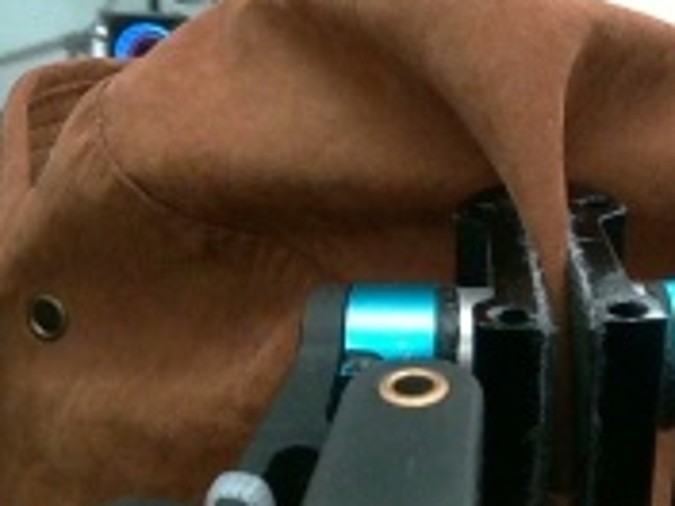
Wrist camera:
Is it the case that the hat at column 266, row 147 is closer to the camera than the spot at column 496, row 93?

No.

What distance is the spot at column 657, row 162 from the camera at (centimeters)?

About 12.8 centimeters from the camera.

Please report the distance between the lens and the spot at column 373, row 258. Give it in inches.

5.5 inches.

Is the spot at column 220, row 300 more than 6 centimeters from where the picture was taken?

Yes.

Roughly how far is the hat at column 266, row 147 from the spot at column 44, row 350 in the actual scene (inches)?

2.1 inches

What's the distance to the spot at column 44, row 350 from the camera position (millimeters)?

Depth: 148 millimeters.

